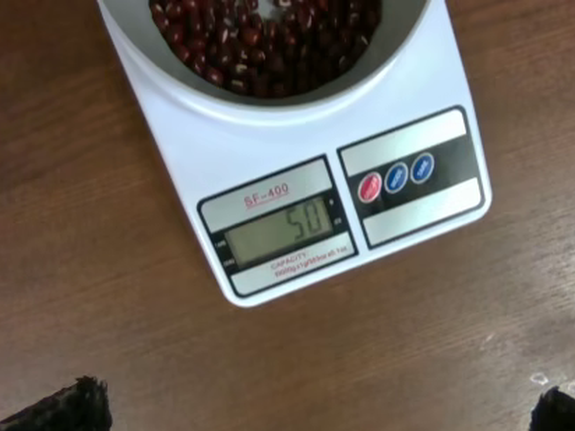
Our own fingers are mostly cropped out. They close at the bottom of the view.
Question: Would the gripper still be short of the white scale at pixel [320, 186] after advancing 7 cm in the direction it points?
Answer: Yes.

